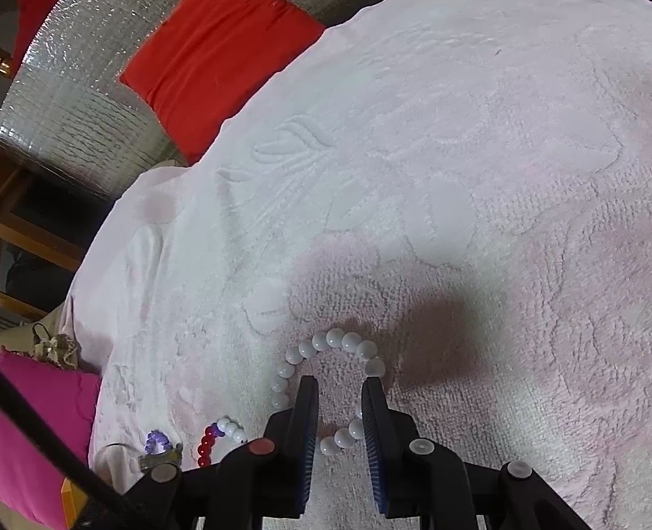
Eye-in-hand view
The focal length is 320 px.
The distance between the lens and the spot at pixel (x=252, y=382) is 184 millimetres.
A string stretched from the spot at pixel (x=298, y=211) to the spot at pixel (x=253, y=268) would measure 51 millimetres.
In this image, the depth of the spot at pixel (x=293, y=241) is roughly 212 millimetres.
The distance from the camera to the spot at pixel (x=295, y=154) comes out to 269 millimetres.
Looking through the camera, the spot at pixel (x=137, y=254) is about 448 millimetres away.
The camera's distance to the spot at pixel (x=298, y=211) is greater than its distance to the spot at pixel (x=440, y=389) by 105 millimetres.
